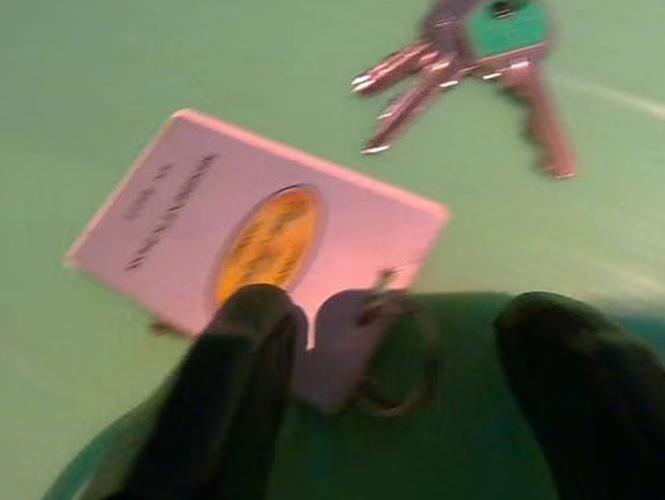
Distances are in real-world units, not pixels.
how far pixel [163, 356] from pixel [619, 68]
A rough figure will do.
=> 12 centimeters.
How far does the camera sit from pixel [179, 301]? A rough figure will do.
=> 12 centimeters.
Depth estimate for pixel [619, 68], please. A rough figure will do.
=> 12 centimeters.
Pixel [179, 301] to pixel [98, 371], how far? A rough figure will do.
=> 3 centimeters.
